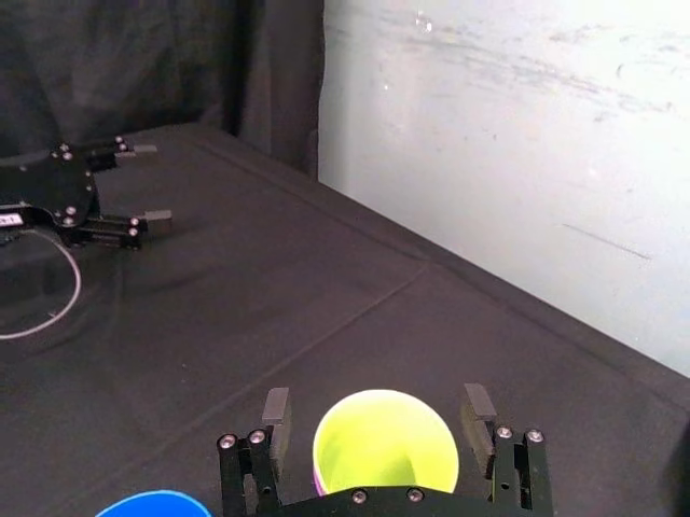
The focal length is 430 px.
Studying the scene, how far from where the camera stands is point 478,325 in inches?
15.06

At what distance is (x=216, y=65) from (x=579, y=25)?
0.558m

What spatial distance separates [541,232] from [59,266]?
64.2cm

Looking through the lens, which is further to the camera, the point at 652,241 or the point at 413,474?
the point at 652,241

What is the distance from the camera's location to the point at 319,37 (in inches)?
28.81

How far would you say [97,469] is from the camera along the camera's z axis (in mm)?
266

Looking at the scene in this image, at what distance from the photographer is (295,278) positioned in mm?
429

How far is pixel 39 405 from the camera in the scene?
0.986ft

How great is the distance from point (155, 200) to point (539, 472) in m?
0.533

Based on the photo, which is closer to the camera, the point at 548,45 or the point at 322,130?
the point at 548,45

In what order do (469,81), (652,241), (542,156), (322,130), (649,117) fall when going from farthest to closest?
1. (322,130)
2. (469,81)
3. (542,156)
4. (652,241)
5. (649,117)

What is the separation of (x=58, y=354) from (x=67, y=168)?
0.148 metres

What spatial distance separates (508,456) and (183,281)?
0.352 meters

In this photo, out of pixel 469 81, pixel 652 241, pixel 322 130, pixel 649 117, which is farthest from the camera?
pixel 322 130

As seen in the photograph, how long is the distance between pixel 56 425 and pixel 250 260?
22.2cm

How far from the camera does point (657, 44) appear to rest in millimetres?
475

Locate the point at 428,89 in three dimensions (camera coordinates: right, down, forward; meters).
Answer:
(0.135, -0.300, 0.721)

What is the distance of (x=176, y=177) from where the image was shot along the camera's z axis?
1.971ft

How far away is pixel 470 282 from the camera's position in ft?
1.415

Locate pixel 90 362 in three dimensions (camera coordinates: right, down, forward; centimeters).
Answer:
(-20.5, 7.7, 33.2)

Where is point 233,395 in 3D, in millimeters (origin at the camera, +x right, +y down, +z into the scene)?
(-86, 97, 314)

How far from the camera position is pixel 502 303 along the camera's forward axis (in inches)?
16.02

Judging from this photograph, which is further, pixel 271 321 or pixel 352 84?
pixel 352 84
